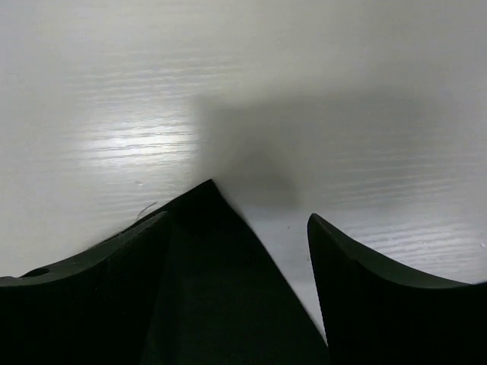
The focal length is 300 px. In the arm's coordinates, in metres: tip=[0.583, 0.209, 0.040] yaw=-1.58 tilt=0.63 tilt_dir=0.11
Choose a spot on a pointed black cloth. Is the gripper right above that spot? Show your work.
Pointed black cloth: at (221, 289)
Where the gripper would land: (242, 206)
Offset right in the image ≈ -0.014 m
Offset up in the image ≈ -0.053 m
Image right, in the arm's axes = (cos(yaw), sin(yaw)) = (cos(-1.58), sin(-1.58)) = (-0.009, -1.000)
Image up, in the arm's axes = (-sin(yaw), cos(yaw)) = (1.000, -0.009)
Move = offset right × image right + offset up × image up = -0.014 × (-0.009, -1.000) + (-0.053) × (1.000, -0.009) = (-0.053, 0.014) m
Goal = tip + move = (0.583, 0.209) + (-0.053, 0.014) = (0.530, 0.223) m
Length of the move = √((-0.053)² + 0.014²) = 0.055 m
Lined up (within 0.02 m)? 0.055 ≥ 0.02, so no
